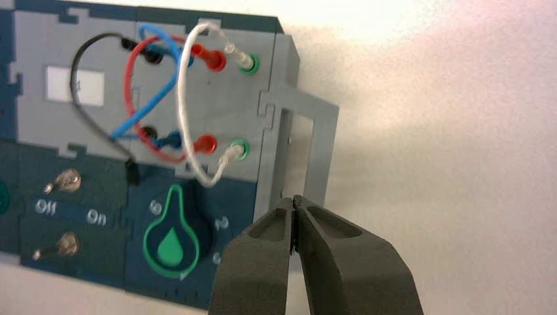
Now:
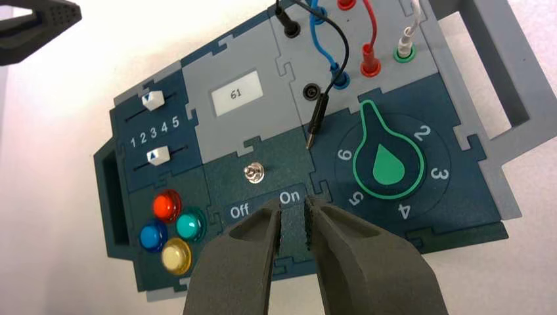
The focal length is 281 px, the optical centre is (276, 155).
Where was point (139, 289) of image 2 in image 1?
out of view
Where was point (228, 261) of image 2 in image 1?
on the gripper
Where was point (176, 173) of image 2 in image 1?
out of view
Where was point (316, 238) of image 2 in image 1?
on the gripper
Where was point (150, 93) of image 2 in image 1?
out of view
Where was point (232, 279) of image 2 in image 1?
on the gripper
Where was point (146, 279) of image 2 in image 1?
out of view
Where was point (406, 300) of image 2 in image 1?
on the gripper
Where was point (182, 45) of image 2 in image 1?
out of view
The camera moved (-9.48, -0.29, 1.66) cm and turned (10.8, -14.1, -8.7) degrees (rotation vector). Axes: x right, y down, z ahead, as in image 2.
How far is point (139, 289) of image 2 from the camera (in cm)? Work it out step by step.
Match in image 1: out of view, so can't triangulate
Estimated depth ≈ 28.0 cm
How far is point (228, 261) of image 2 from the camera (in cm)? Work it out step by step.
Match in image 1: it moves with the camera, so can't triangulate
Estimated depth ≈ 7.4 cm
